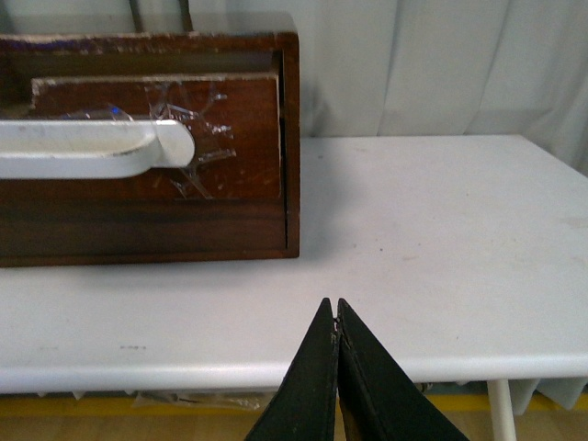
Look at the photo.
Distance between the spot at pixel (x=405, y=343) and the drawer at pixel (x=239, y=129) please 20.9 cm
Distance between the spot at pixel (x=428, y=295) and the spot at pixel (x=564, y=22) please 51.2 cm
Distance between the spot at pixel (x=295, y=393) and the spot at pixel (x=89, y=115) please 22.2 cm
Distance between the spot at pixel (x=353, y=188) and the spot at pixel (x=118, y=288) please 32.2 cm
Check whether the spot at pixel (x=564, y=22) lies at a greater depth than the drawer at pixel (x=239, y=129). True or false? true
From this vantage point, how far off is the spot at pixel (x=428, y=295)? 33.9 cm
